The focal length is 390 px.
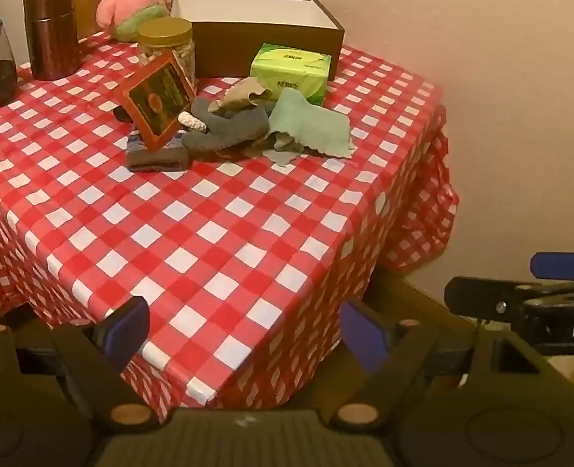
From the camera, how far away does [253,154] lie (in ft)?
1.844

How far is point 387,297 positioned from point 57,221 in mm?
1152

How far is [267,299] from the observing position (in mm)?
400

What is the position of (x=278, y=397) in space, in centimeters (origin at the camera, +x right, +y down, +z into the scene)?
(-0.7, 23.9, 52.9)

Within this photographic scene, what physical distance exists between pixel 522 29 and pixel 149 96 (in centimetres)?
77.7

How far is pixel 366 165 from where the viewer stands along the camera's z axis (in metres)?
0.580

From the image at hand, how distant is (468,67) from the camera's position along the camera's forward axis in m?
0.778

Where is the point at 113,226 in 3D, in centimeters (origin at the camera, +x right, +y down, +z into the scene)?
(-20.6, -0.6, 42.9)

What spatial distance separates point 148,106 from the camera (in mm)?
487

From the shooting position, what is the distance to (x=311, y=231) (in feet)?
1.556

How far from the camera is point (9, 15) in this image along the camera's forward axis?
79.0cm

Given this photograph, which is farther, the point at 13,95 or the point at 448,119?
the point at 448,119

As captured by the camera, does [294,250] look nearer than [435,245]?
Yes

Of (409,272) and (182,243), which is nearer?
(182,243)

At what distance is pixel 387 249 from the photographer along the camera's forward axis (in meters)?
1.218

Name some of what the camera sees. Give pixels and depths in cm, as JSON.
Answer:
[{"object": "gold-lidded jar", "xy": [165, 43], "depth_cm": 53.1}, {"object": "brown canister", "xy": [50, 31], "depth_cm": 57.3}, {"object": "open brown box", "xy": [271, 31], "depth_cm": 64.8}, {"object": "pale green cloth", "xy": [315, 125], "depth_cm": 56.9}, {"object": "green tissue pack", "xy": [291, 70], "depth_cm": 60.3}, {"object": "beige rag", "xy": [247, 94], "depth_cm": 52.1}]

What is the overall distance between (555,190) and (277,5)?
83.6 cm

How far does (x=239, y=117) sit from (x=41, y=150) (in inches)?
12.27
